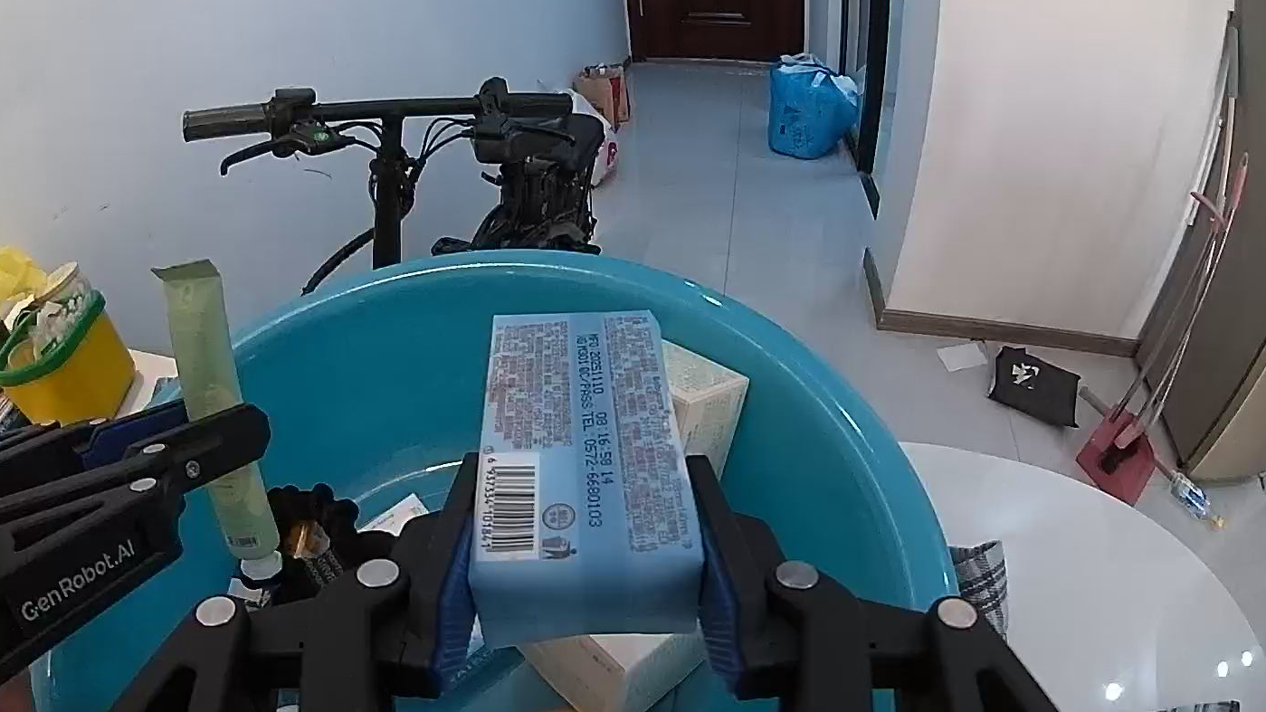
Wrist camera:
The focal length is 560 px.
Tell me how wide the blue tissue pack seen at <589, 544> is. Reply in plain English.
The breadth of the blue tissue pack seen at <589, 544> is about 3.9 cm.

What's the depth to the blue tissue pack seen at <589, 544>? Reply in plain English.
From the lens, the blue tissue pack seen at <589, 544> is about 9.0 cm away.

